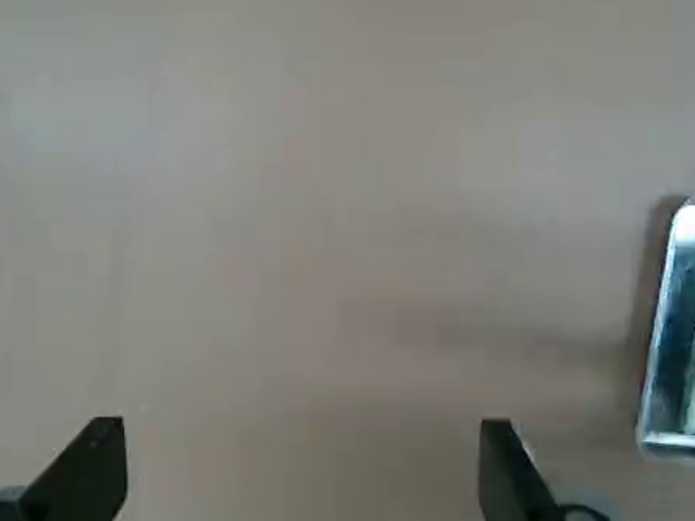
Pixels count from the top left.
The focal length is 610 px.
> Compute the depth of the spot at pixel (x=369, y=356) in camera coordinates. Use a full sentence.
The camera sees the spot at pixel (x=369, y=356) at a depth of 593 mm.
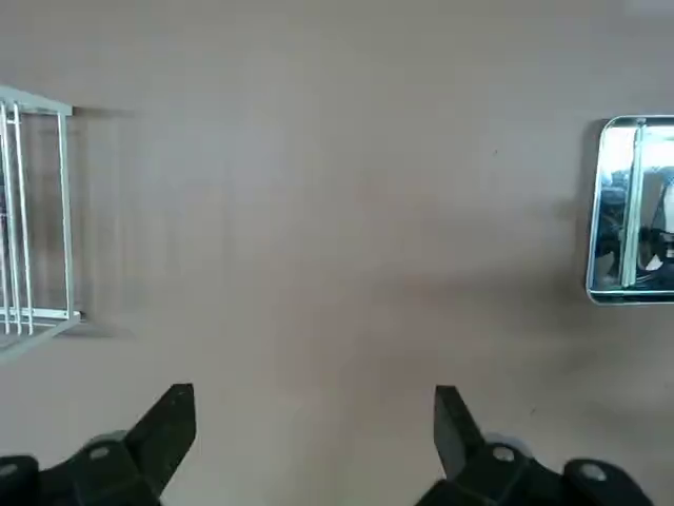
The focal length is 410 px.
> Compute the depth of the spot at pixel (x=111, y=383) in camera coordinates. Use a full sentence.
The camera sees the spot at pixel (x=111, y=383) at a depth of 636 mm.
